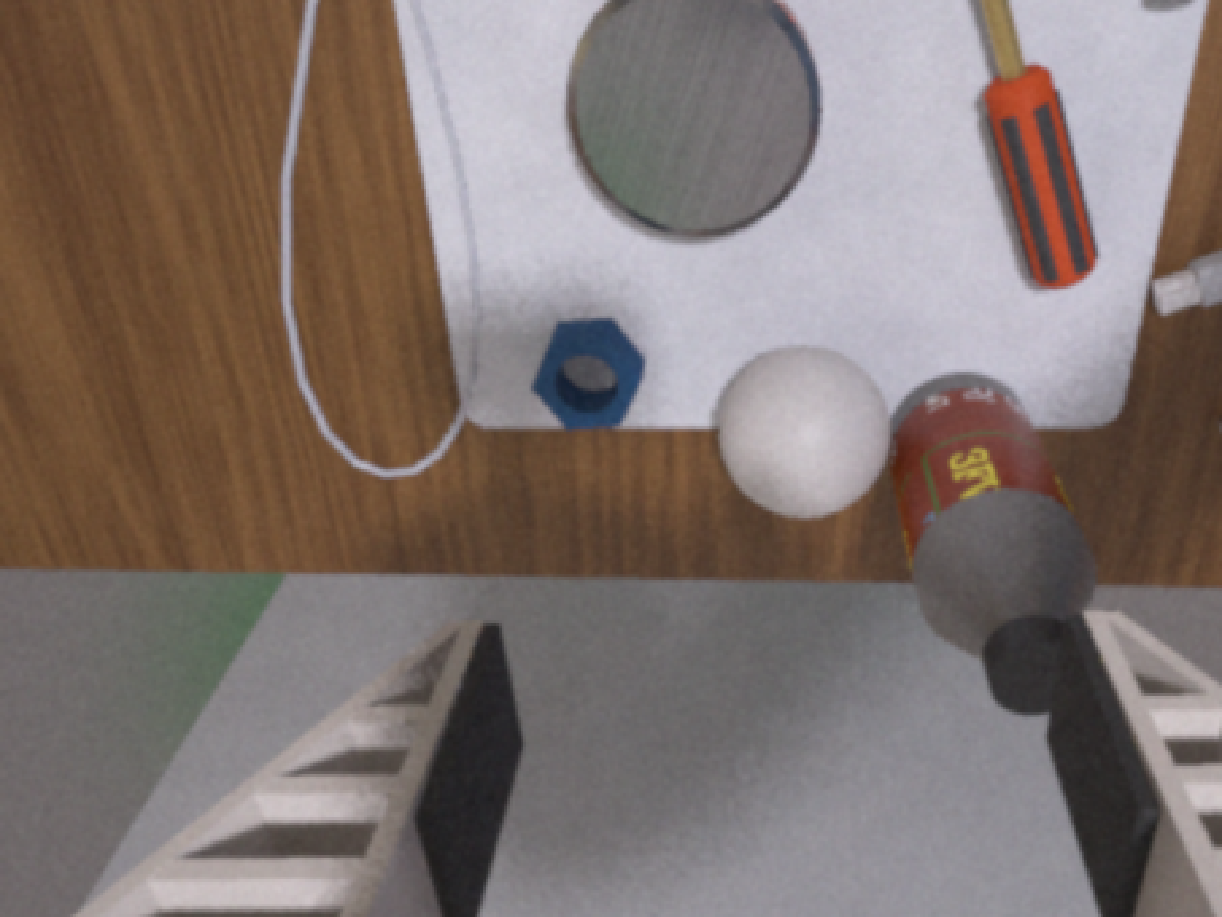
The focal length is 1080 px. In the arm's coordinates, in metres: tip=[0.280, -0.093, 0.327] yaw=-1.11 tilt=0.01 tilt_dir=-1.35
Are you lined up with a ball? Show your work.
Ball: at (805, 432)
Where the gripper would land: (761, 107)
Error right in the picture ≈ 0.014 m
Error up in the picture ≈ -0.106 m
Picture right, in the arm's axes = (cos(yaw), sin(yaw)) = (cos(-1.11), sin(-1.11)) = (0.445, -0.896)
Picture up, in the arm's axes = (-sin(yaw), cos(yaw)) = (0.896, 0.445)
Move = error right * picture right + error up * picture up = 0.014 * (0.445, -0.896) + (-0.106) * (0.896, 0.445) = (-0.089, -0.060) m
Goal = tip + move = (0.280, -0.093) + (-0.089, -0.060) = (0.191, -0.153) m
Length of the move = sqrt((-0.089)^2 + (-0.060)^2) = 0.107 m
Lined up (within 0.02 m)? 0.107 >= 0.02, so no
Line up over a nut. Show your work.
Nut: at (584, 400)
Where the gripper would land: (761, 107)
Error right in the picture ≈ -0.074 m
Error up in the picture ≈ -0.117 m
Picture right, in the arm's axes = (cos(yaw), sin(yaw)) = (cos(-1.11), sin(-1.11)) = (0.445, -0.896)
Picture up, in the arm's axes = (-sin(yaw), cos(yaw)) = (0.896, 0.445)
Move = error right * picture right + error up * picture up = -0.074 * (0.445, -0.896) + (-0.117) * (0.896, 0.445) = (-0.138, 0.014) m
Goal = tip + move = (0.280, -0.093) + (-0.138, 0.014) = (0.142, -0.079) m
Length of the move = sqrt((-0.138)^2 + 0.014^2) = 0.139 m
Lined up before moving (within 0.02 m)? 0.139 >= 0.02, so no
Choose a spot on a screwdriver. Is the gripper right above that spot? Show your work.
Screwdriver: at (1031, 144)
Where the gripper would land: (761, 107)
Error right in the picture ≈ 0.094 m
Error up in the picture ≈ -0.016 m
Picture right, in the arm's axes = (cos(yaw), sin(yaw)) = (cos(-1.11), sin(-1.11)) = (0.445, -0.896)
Picture up, in the arm's axes = (-sin(yaw), cos(yaw)) = (0.896, 0.445)
Move = error right * picture right + error up * picture up = 0.094 * (0.445, -0.896) + (-0.016) * (0.896, 0.445) = (0.027, -0.091) m
Goal = tip + move = (0.280, -0.093) + (0.027, -0.091) = (0.307, -0.184) m
Length of the move = sqrt(0.027^2 + (-0.091)^2) = 0.095 m
Lined up (within 0.02 m)? 0.095 >= 0.02, so no
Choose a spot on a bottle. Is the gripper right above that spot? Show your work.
Bottle: at (988, 532)
Where the gripper would land: (761, 107)
Error right in the picture ≈ 0.072 m
Error up in the picture ≈ -0.117 m
Picture right, in the arm's axes = (cos(yaw), sin(yaw)) = (cos(-1.11), sin(-1.11)) = (0.445, -0.896)
Picture up, in the arm's axes = (-sin(yaw), cos(yaw)) = (0.896, 0.445)
Move = error right * picture right + error up * picture up = 0.072 * (0.445, -0.896) + (-0.117) * (0.896, 0.445) = (-0.073, -0.117) m
Goal = tip + move = (0.280, -0.093) + (-0.073, -0.117) = (0.207, -0.210) m
Length of the move = sqrt((-0.073)^2 + (-0.117)^2) = 0.138 m
Lined up (within 0.02 m)? 0.138 >= 0.02, so no
